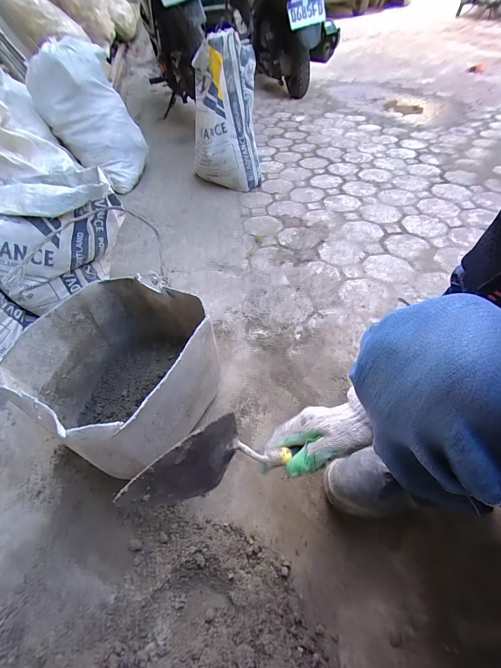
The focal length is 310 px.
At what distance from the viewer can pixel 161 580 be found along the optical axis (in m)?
0.435

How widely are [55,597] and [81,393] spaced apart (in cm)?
32.6

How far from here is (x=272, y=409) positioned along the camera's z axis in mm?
626

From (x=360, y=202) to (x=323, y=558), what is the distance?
1.179 m

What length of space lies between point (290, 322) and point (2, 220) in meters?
0.706

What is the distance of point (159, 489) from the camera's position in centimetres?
29.9

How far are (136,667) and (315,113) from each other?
2.683 meters

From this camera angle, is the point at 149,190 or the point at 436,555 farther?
the point at 149,190

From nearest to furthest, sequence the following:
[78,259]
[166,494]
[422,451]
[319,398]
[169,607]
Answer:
[422,451] → [166,494] → [169,607] → [319,398] → [78,259]

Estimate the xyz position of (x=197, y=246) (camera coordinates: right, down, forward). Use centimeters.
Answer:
(-17.8, -29.3, 102.2)

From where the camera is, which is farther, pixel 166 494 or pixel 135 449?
pixel 135 449

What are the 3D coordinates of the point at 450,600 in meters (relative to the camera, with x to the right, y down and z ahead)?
(0.278, 0.370, 0.424)

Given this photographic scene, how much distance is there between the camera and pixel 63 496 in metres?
0.539

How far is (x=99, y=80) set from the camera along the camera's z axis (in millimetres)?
1201

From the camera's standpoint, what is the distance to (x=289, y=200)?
123.7 centimetres

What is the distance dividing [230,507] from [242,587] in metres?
0.110

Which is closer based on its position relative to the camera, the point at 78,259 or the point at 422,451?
the point at 422,451

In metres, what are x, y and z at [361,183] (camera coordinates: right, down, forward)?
(0.476, -0.643, 1.307)

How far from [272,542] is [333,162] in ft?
5.092

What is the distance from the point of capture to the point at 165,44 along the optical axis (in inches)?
65.56

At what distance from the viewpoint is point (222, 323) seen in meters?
0.797

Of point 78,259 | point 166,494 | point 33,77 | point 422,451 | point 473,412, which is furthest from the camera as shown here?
point 33,77

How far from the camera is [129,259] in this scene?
1.016 m
